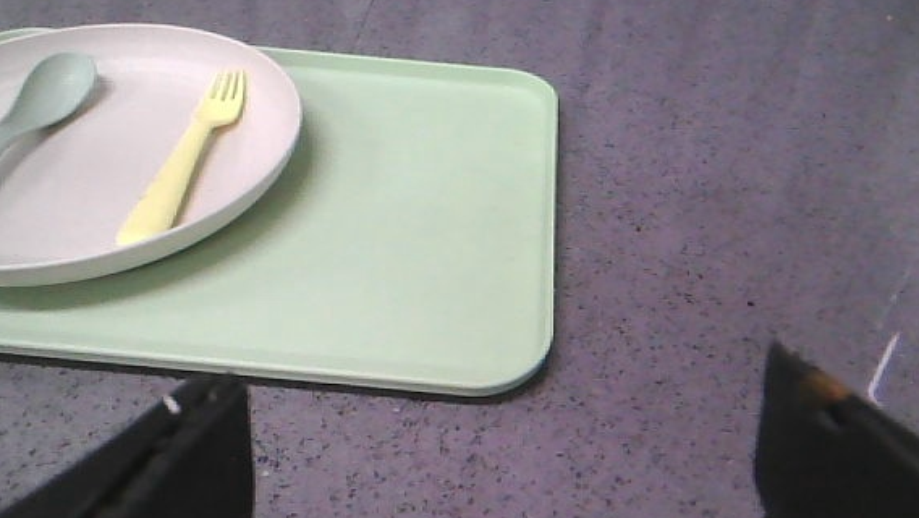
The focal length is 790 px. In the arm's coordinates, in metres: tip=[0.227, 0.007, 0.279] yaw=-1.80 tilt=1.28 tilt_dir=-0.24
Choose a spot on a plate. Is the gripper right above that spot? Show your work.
Plate: at (52, 203)
Going straight down, the gripper lands: below the picture
Error right in the picture: about -0.220 m
Error up in the picture: about 0.257 m
Picture right, in the arm's axes = (cos(yaw), sin(yaw)) = (cos(-1.80), sin(-1.80)) = (-0.227, -0.974)
Picture up, in the arm's axes = (-sin(yaw), cos(yaw)) = (0.974, -0.227)
Move = error right * picture right + error up * picture up = -0.220 * (-0.227, -0.974) + 0.257 * (0.974, -0.227) = (0.300, 0.156) m
New position = tip + move = (0.227, 0.007) + (0.300, 0.156) = (0.527, 0.163) m
Distance to move = sqrt(0.300^2 + 0.156^2) = 0.338 m
Lined up (within 0.02 m)? 0.338 >= 0.02, so no
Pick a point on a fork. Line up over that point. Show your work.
Fork: at (220, 106)
Going straight down, the gripper lands: below the picture
Error right in the picture: about -0.158 m
Error up in the picture: about 0.349 m
Picture right, in the arm's axes = (cos(yaw), sin(yaw)) = (cos(-1.80), sin(-1.80)) = (-0.227, -0.974)
Picture up, in the arm's axes = (-sin(yaw), cos(yaw)) = (0.974, -0.227)
Move = error right * picture right + error up * picture up = -0.158 * (-0.227, -0.974) + 0.349 * (0.974, -0.227) = (0.376, 0.075) m
New position = tip + move = (0.227, 0.007) + (0.376, 0.075) = (0.603, 0.082) m
Distance to move = sqrt(0.376^2 + 0.075^2) = 0.383 m
Lined up before moving (within 0.02 m)? 0.383 >= 0.02, so no
